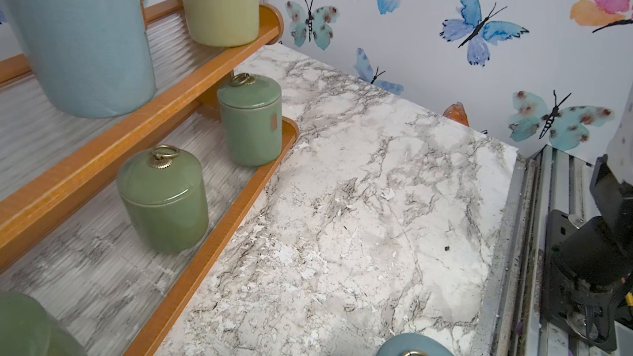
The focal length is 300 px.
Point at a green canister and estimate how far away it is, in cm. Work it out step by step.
Position in the image: (158, 179)
Edges: (148, 149), (187, 248)
Size in pixels = √((187 - 148)² + (248 - 149)²) = 106 px
Actual size ≈ 9.7 cm
Depth = focal length × actual size / size in pixels = 300 × 9.7 / 106 = 27.5 cm
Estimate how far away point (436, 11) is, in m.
0.597
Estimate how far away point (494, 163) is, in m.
0.531
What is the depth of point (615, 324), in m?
0.335
